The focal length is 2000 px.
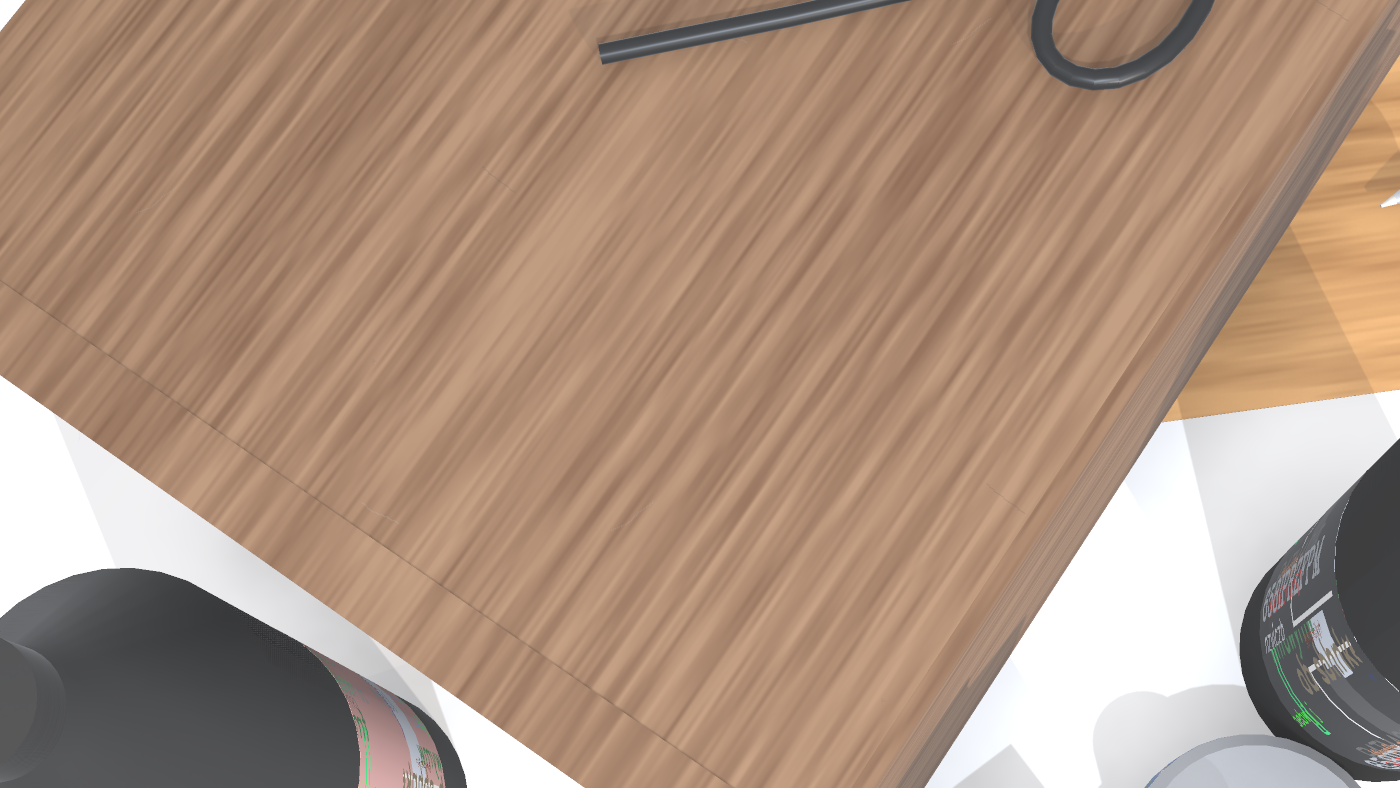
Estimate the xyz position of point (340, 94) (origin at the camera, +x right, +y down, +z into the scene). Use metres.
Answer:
(-0.083, -0.069, 0.460)

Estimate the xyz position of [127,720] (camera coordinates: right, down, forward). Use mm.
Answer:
(-129, 74, 451)

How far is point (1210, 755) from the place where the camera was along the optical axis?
66.2 centimetres

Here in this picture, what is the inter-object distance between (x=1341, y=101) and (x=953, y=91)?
0.136m

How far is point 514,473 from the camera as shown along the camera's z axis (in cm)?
43.2

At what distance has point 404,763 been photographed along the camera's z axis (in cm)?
62.0

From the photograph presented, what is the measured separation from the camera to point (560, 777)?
713 mm

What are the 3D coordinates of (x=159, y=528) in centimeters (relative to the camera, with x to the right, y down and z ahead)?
(-20.3, 5.1, 75.2)

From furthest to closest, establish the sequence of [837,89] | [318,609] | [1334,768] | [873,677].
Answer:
[318,609], [1334,768], [837,89], [873,677]

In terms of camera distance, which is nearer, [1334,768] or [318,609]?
[1334,768]

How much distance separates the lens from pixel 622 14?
1.508 ft

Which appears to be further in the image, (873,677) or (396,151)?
(396,151)

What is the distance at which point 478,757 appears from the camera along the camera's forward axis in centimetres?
71.8

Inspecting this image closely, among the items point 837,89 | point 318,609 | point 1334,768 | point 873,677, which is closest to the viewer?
point 873,677

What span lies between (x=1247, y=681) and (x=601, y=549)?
0.350 meters

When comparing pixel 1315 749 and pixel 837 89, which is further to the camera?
pixel 1315 749

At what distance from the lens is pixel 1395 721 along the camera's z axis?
573 millimetres

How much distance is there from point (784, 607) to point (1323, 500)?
1.187 ft

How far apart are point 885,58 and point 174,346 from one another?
0.172 m

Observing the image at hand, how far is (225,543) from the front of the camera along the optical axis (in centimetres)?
74.8

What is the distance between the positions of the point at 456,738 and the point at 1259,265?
0.331 m

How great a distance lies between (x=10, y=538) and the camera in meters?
0.756

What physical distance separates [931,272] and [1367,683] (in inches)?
8.50
